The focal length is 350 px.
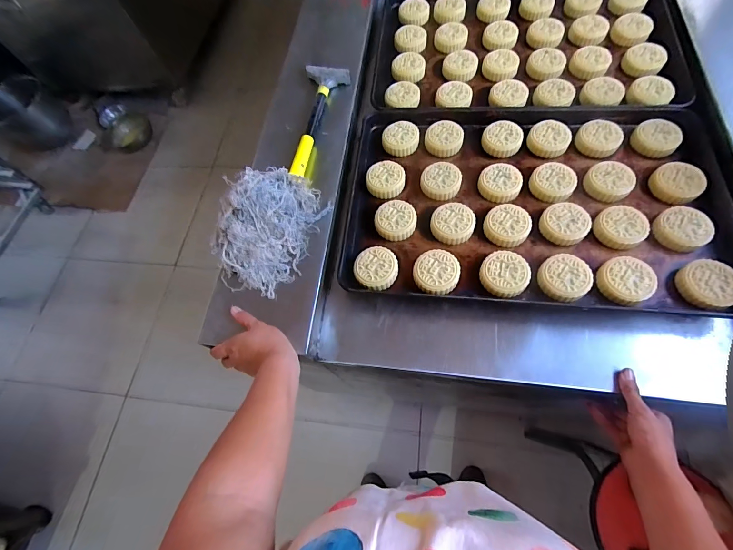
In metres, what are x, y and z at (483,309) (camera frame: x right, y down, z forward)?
(0.187, 0.055, 0.555)

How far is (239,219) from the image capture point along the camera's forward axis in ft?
1.817

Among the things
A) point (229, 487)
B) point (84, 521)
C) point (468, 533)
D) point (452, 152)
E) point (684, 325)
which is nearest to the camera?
point (468, 533)

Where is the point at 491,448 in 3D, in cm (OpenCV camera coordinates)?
(43.8, 60.8, 121.1)

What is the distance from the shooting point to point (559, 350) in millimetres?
520

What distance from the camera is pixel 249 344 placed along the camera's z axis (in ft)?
1.612

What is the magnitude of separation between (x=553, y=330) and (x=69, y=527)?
5.837 feet

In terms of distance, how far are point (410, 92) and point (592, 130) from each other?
13.78 inches

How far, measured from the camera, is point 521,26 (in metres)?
0.780

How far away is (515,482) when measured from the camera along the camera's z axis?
45.69 inches

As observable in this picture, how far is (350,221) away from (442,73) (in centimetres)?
42.5

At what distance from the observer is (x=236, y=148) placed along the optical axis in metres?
1.946

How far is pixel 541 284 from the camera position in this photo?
53.1 cm

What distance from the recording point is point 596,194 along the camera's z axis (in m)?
0.583

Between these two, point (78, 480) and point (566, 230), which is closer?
point (566, 230)

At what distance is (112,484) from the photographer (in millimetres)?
1375

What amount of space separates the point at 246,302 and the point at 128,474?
1.396 metres

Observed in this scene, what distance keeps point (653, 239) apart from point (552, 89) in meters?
0.343

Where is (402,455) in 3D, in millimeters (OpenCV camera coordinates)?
(130, 647, 1240)

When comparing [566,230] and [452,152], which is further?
[452,152]

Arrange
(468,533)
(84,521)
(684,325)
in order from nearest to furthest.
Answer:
(468,533), (684,325), (84,521)

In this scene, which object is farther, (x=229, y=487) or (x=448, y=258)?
(x=448, y=258)

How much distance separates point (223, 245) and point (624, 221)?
2.082 ft
